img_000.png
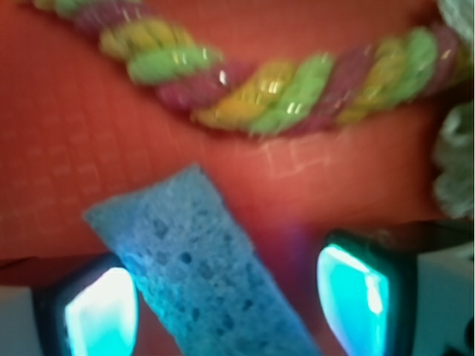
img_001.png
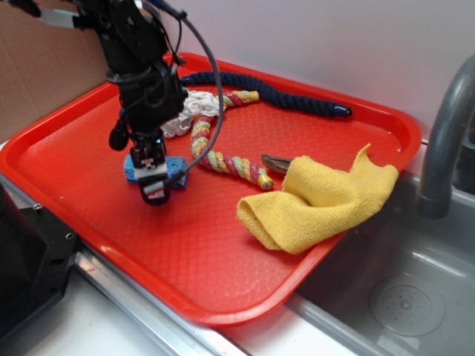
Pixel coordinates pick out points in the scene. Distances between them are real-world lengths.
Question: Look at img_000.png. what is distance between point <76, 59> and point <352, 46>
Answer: approximately 8.3 centimeters

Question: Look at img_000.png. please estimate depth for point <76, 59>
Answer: approximately 7.0 centimeters

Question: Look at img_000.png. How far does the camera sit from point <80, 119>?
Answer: approximately 7.0 centimeters

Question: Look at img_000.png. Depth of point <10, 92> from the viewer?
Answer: approximately 7.0 centimeters

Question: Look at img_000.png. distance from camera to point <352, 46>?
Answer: approximately 7.0 centimeters

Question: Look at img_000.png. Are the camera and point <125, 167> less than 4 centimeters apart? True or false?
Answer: false

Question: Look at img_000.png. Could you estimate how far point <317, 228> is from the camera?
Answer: approximately 7.1 centimeters

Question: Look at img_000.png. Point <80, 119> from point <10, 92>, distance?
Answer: approximately 2.7 centimeters

